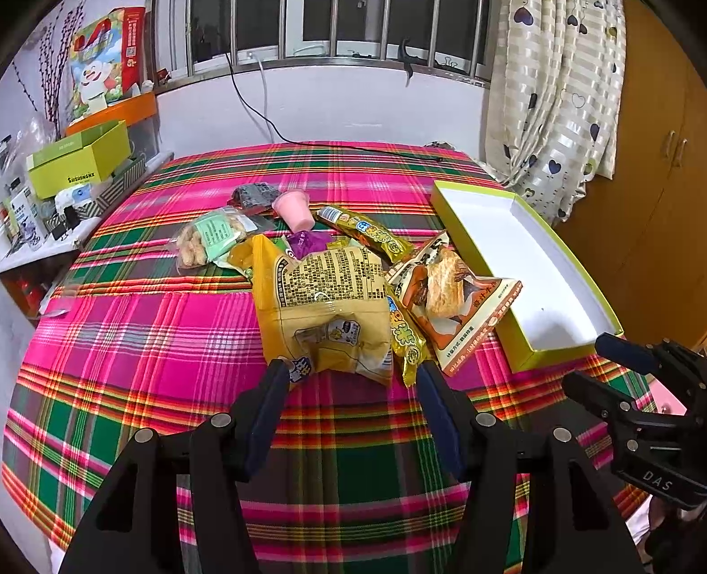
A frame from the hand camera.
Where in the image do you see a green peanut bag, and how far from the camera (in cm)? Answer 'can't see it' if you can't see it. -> column 208, row 238, 25.0 cm
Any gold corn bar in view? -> Yes.
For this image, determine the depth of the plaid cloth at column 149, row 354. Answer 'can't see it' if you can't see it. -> 18.4 cm.
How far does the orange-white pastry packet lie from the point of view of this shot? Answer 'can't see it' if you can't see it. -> 18.8 cm.
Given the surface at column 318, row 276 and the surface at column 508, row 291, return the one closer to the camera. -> The surface at column 318, row 276.
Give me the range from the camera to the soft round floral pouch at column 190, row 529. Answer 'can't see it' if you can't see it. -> can't see it
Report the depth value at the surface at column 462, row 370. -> 19.6 cm.
